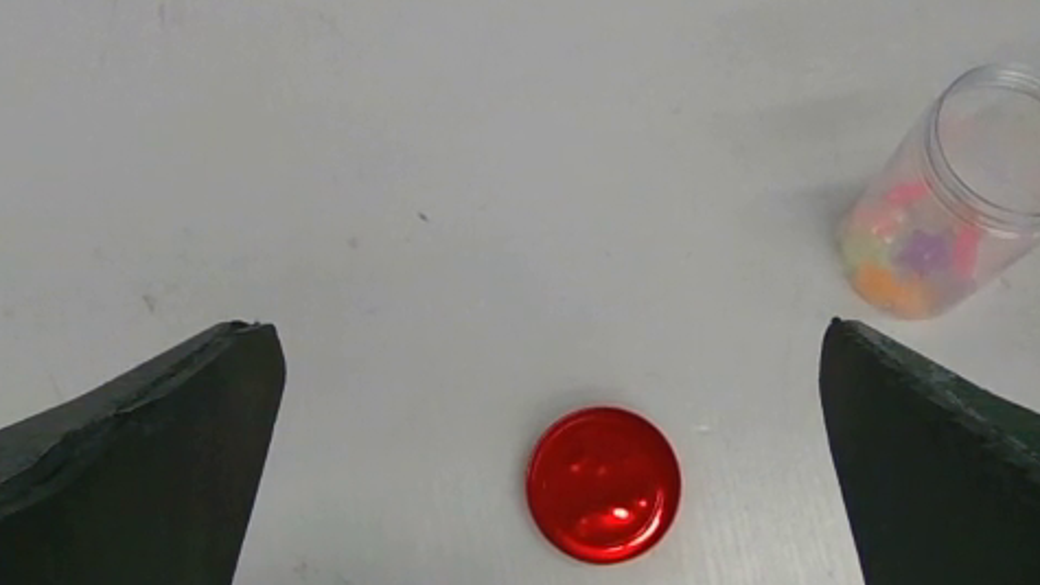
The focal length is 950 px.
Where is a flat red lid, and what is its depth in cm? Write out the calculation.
Location: (603, 485)
Opposite edges: (602, 406), (602, 564)
Size in the image = 564 - 406 = 158 px
Actual size ≈ 6.4 cm
Depth = focal length · actual size / size in the image = 950 · 6.4 / 158 = 38.5 cm
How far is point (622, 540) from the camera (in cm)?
38.8
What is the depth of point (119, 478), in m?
0.096
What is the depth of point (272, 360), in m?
0.151
